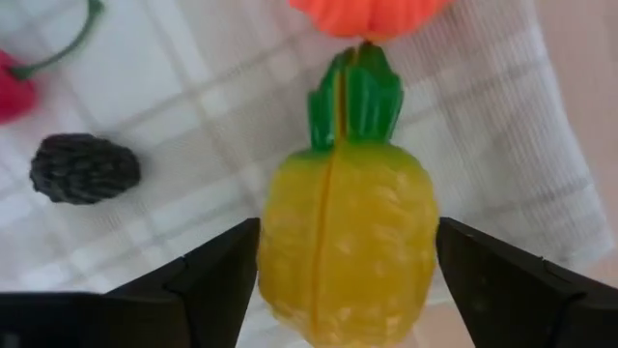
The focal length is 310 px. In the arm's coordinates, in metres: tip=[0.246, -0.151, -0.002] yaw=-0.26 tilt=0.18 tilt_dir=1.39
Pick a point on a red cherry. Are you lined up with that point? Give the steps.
Red cherry: pixel (14, 82)
Spot straight below the gripper: (340, 231)
Gap right in the image ≈ -0.098 m
Gap up in the image ≈ 0.050 m
Image right, in the arm's axes = (cos(yaw), sin(yaw)) = (cos(-0.26), sin(-0.26)) = (0.966, -0.257)
Image up, in the arm's axes = (-sin(yaw), cos(yaw)) = (0.257, 0.966)
Move = gap right × image right + gap up × image up = -0.098 × (0.966, -0.257) + 0.050 × (0.257, 0.966) = (-0.082, 0.073) m
Target = tip + move = (0.246, -0.151) + (-0.082, 0.073) = (0.164, -0.078) m
Length of the move = √((-0.082)² + 0.073²) = 0.110 m
Lined up (within 0.02 m)? 0.110 ≥ 0.02, so no
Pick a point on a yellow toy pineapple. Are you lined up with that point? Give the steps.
Yellow toy pineapple: pixel (345, 241)
Spot straight below the gripper: (340, 231)
Gap right in the image ≈ -0.001 m
Gap up in the image ≈ 0.011 m (as if seen from straight overhead; perspective puts the point's pixel below the landing spot)
Image right, in the arm's axes = (cos(yaw), sin(yaw)) = (cos(-0.26), sin(-0.26)) = (0.966, -0.257)
Image up, in the arm's axes = (-sin(yaw), cos(yaw)) = (0.257, 0.966)
Move = gap right × image right + gap up × image up = -0.001 × (0.966, -0.257) + 0.011 × (0.257, 0.966) = (0.002, 0.011) m
Target = tip + move = (0.246, -0.151) + (0.002, 0.011) = (0.248, -0.140) m
Length of the move = √(0.002² + 0.011²) = 0.011 m
Lined up (within 0.02 m)? 0.011 < 0.02, so yes
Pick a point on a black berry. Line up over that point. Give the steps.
Black berry: pixel (84, 166)
Spot straight below the gripper: (340, 231)
Gap right in the image ≈ -0.075 m
Gap up in the image ≈ 0.026 m
Image right, in the arm's axes = (cos(yaw), sin(yaw)) = (cos(-0.26), sin(-0.26)) = (0.966, -0.257)
Image up, in the arm's axes = (-sin(yaw), cos(yaw)) = (0.257, 0.966)
Move = gap right × image right + gap up × image up = -0.075 × (0.966, -0.257) + 0.026 × (0.257, 0.966) = (-0.066, 0.044) m
Target = tip + move = (0.246, -0.151) + (-0.066, 0.044) = (0.180, -0.107) m
Length of the move = √((-0.066)² + 0.044²) = 0.079 m
Already lined up (within 0.02 m)? 0.079 ≥ 0.02, so no
